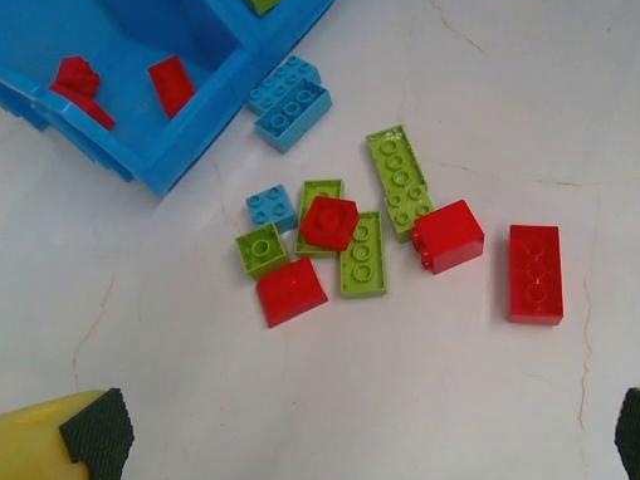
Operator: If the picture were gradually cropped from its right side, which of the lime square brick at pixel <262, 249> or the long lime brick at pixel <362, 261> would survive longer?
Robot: The lime square brick.
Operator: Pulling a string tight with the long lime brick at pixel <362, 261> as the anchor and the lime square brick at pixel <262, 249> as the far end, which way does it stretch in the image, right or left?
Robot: Left.
